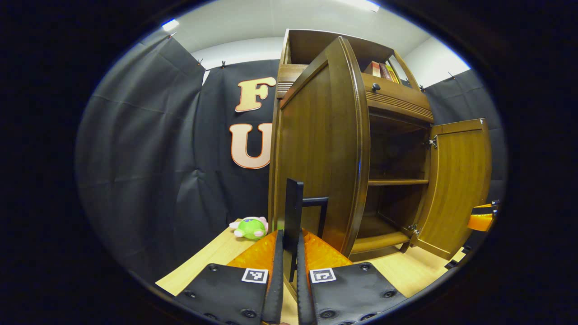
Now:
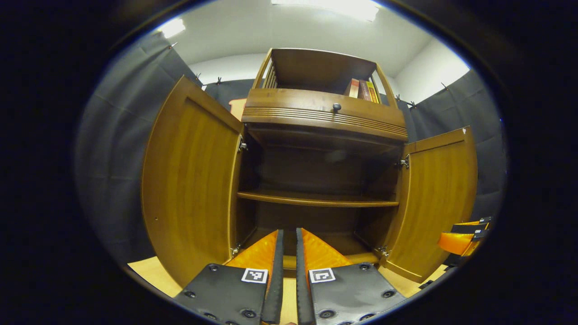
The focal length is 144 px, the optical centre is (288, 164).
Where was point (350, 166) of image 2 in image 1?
[373, 145]
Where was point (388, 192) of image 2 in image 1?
[415, 170]
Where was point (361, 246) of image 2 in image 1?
[388, 225]
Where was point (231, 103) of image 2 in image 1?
[240, 84]
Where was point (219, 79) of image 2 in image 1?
[223, 63]
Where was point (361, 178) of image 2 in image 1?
[383, 158]
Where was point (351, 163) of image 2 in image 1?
[374, 142]
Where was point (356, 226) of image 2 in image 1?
[380, 205]
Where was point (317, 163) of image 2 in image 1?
hidden
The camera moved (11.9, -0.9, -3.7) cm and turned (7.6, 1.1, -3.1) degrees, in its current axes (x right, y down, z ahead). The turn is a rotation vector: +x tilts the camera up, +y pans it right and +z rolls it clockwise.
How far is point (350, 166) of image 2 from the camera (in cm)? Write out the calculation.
Match in image 1: (373, 145)
Lens distortion: too large to triangulate
Estimated depth ≈ 74.2 cm
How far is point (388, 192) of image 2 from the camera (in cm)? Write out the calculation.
Match in image 1: (415, 170)
Lens distortion: too large to triangulate
Estimated depth ≈ 45.4 cm
